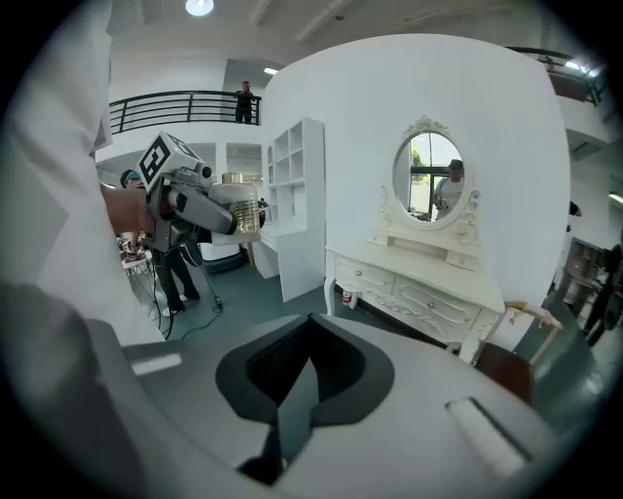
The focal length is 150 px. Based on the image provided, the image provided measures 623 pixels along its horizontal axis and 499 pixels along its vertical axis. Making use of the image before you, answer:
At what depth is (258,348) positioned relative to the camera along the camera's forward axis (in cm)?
6.3

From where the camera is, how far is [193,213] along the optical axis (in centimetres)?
14.3

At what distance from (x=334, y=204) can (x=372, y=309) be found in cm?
104.1

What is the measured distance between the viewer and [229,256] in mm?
2135

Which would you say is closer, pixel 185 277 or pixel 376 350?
pixel 376 350

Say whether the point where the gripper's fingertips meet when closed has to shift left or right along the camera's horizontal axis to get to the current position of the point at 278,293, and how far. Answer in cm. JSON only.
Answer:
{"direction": "left", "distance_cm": 37.1}

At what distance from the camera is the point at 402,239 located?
0.850 m

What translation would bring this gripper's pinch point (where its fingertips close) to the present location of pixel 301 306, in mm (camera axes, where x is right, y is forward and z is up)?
(-103, 1295, -531)

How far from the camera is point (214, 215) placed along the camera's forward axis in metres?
0.146

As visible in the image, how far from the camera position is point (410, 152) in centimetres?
73.7

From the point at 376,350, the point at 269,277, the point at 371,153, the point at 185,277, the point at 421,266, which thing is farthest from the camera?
the point at 269,277

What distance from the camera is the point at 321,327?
0.292 ft

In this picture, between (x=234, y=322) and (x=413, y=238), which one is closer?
(x=413, y=238)

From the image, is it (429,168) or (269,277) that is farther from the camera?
(269,277)

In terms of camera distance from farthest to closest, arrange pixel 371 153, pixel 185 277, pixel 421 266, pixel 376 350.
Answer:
pixel 185 277, pixel 371 153, pixel 421 266, pixel 376 350

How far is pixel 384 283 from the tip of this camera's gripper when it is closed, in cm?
68.4

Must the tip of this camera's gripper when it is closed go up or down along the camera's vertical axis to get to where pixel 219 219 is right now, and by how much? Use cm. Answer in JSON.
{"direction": "up", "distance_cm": 8.4}

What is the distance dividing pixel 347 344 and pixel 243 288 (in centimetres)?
189.3

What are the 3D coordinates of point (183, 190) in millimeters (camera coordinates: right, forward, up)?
(-159, 140, 71)

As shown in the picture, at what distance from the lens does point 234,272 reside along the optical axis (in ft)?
6.814

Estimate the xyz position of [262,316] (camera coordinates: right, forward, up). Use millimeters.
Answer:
(-474, 1280, -648)

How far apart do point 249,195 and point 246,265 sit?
2.388m

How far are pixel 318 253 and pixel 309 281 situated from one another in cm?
31.7

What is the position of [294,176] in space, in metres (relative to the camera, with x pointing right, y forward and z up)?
(-0.198, 1.525, 0.783)

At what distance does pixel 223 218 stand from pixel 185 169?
110 millimetres

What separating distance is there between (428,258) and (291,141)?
63.92 inches

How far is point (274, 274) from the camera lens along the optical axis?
1.979 metres
